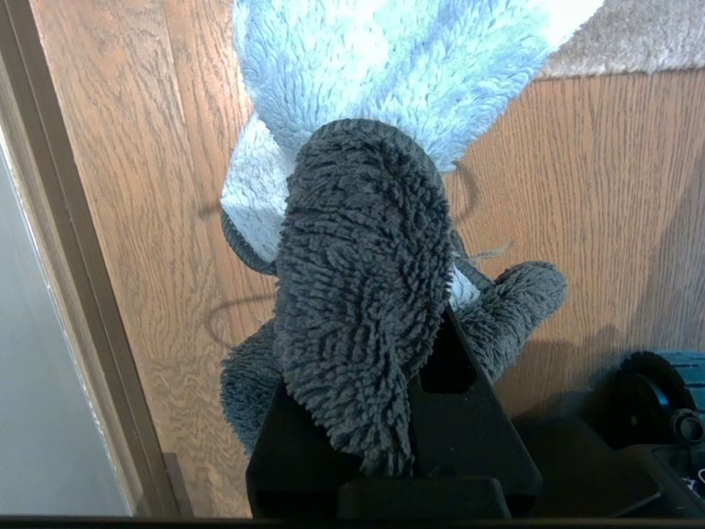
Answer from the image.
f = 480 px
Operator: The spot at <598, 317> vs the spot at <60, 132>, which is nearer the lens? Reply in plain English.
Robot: The spot at <60, 132> is nearer the lens.
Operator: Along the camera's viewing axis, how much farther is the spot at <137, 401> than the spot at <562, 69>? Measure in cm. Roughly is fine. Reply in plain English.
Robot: Approximately 12cm.
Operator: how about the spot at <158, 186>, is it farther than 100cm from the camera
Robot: No
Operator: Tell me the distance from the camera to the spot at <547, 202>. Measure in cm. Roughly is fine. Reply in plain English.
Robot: 49cm.
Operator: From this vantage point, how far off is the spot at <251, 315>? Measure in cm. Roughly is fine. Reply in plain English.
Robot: I'd say 53cm.
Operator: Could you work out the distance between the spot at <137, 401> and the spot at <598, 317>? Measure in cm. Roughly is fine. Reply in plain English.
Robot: Around 53cm.
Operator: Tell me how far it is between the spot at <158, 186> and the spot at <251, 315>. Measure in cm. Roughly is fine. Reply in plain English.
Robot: Best guess: 17cm.
